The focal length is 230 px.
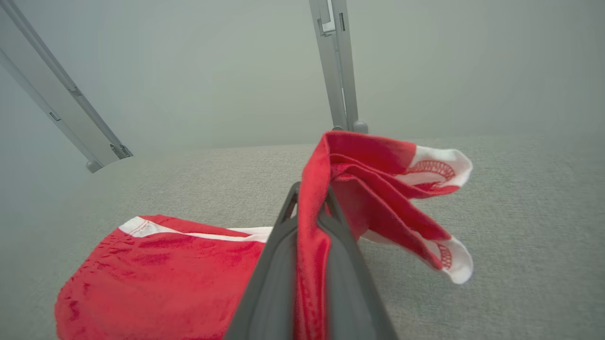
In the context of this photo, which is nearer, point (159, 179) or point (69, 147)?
point (159, 179)

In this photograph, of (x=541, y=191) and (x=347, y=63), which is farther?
(x=347, y=63)

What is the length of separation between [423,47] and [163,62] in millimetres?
655

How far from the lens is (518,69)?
407 mm

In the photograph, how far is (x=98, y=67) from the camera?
718mm

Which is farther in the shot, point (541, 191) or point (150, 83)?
point (150, 83)

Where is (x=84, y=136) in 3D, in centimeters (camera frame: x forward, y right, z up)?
(89.1, -85.7, 13.3)

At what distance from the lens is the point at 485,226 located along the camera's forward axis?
7.44 inches

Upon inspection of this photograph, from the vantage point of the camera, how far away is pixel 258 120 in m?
0.68

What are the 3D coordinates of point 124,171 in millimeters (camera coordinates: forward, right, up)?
(469, -362, -4)

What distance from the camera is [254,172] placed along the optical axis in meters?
0.34

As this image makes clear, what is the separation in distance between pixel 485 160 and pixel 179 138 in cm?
88.6

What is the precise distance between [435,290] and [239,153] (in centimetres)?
33.1

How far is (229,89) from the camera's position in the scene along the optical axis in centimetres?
63.3

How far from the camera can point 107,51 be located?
2.176 ft

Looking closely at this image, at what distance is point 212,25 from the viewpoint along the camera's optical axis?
0.52 metres

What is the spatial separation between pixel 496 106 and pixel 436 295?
19.00 inches

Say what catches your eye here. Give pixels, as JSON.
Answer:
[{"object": "red cloth", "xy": [311, 236]}]
